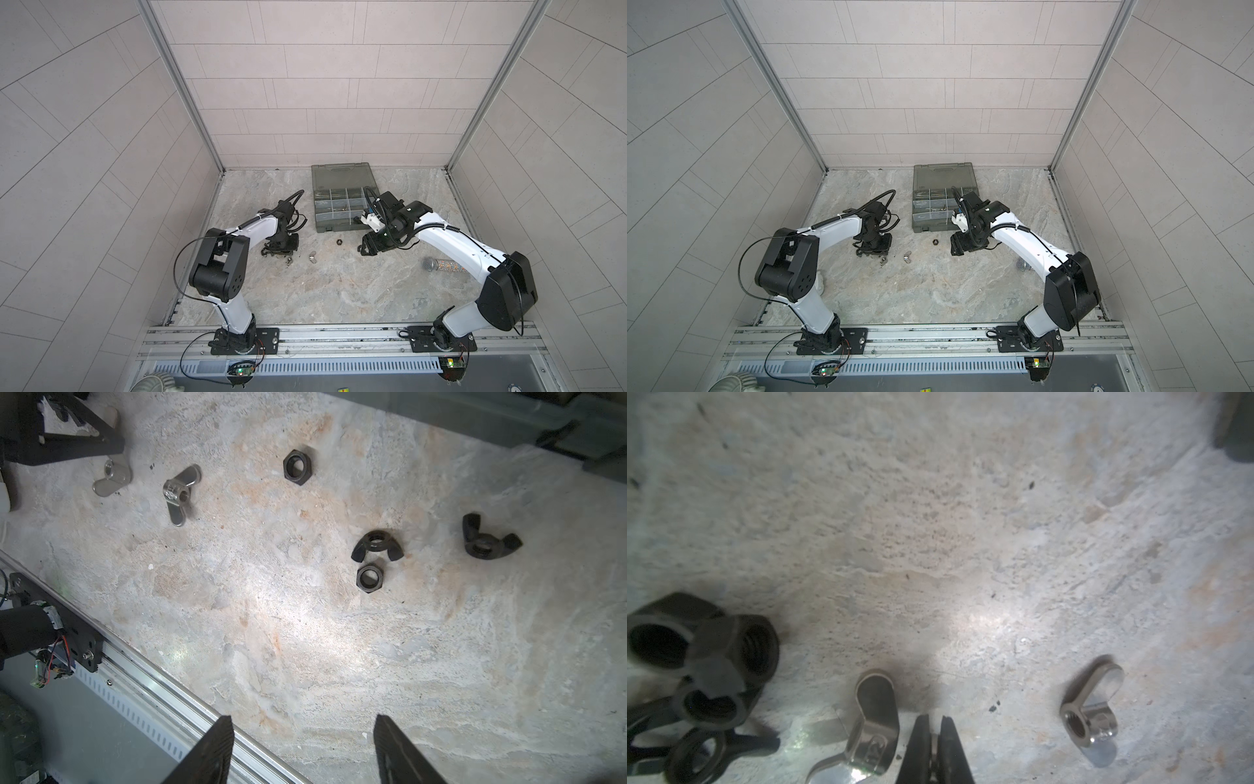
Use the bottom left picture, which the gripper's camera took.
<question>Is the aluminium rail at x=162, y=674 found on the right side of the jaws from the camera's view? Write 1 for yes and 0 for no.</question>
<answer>0</answer>
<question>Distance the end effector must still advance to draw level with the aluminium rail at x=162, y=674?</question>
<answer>about 17.5 cm</answer>
